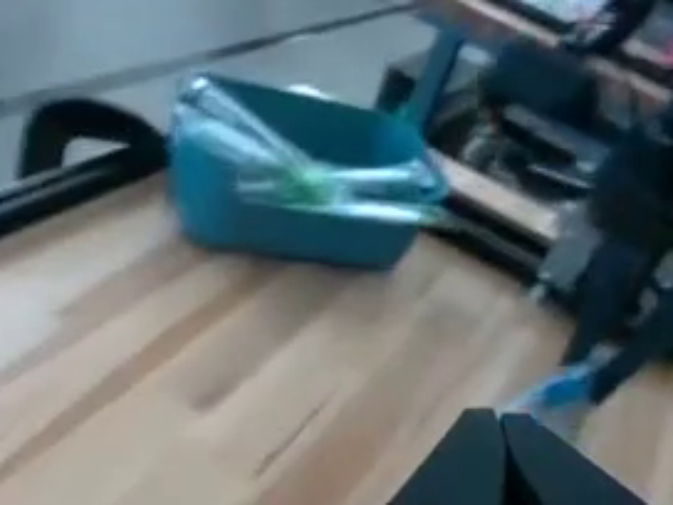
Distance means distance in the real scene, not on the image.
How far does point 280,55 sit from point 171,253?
130.50 inches

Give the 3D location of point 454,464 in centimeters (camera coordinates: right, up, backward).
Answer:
(1.3, -2.3, -8.5)

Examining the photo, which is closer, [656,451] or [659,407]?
[656,451]

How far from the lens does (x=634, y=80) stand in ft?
5.558

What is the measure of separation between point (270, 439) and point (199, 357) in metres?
0.075

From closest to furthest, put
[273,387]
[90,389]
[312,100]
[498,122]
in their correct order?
[498,122] → [90,389] → [273,387] → [312,100]

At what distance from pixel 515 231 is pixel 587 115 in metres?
0.468

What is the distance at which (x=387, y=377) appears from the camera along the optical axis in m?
0.535

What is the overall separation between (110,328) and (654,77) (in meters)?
1.548

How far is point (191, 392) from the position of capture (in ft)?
1.537

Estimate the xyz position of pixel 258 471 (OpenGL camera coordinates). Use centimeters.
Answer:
(-4.1, -11.8, -43.1)

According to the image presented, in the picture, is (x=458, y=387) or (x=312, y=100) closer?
(x=458, y=387)

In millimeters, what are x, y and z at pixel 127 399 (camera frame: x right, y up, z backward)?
(-113, -81, -448)

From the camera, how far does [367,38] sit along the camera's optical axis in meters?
4.476

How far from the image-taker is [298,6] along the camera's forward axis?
4.541 meters

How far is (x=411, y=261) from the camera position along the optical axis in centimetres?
67.7

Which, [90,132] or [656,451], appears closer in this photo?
[656,451]

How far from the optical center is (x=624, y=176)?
10.79 inches

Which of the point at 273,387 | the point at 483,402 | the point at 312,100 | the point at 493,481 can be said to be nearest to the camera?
the point at 493,481

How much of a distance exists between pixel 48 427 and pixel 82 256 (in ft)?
0.518

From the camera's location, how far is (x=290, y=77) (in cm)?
357.8

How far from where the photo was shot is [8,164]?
2.329 meters

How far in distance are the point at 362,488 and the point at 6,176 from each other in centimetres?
206.6
